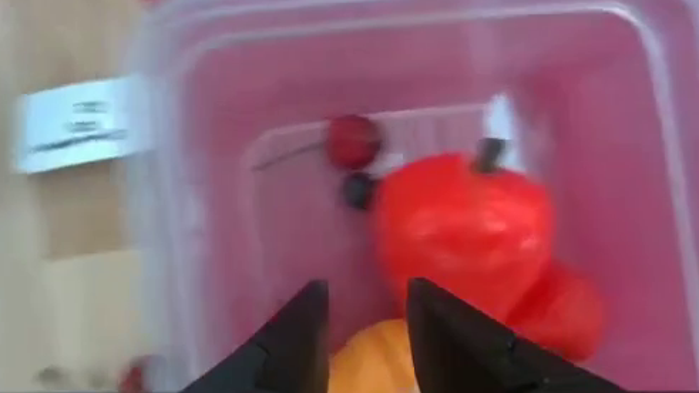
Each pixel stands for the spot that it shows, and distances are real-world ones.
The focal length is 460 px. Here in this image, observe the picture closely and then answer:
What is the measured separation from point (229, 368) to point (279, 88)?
11.2cm

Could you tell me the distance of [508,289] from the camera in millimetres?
143

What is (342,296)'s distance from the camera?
0.182 meters

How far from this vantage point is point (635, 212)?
0.534ft

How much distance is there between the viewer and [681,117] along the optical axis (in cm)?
14.6

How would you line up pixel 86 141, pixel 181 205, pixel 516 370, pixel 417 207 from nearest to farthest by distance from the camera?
1. pixel 516 370
2. pixel 181 205
3. pixel 417 207
4. pixel 86 141

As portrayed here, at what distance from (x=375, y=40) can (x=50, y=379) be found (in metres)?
0.169

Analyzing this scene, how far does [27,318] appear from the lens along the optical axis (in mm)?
165

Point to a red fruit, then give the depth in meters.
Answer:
(466,228), 0.136 meters

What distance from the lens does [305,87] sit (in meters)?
0.161

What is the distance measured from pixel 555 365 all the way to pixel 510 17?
107 millimetres

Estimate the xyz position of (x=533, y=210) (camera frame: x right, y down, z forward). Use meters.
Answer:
(0.055, 0.004, 0.140)

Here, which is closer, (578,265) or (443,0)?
(443,0)

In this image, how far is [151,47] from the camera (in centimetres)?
10.8

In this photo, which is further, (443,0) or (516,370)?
(443,0)

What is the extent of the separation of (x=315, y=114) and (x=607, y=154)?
0.107 m

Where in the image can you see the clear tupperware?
[182, 171]

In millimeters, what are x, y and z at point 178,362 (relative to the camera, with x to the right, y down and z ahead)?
(-38, 37, 100)

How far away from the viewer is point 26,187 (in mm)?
168
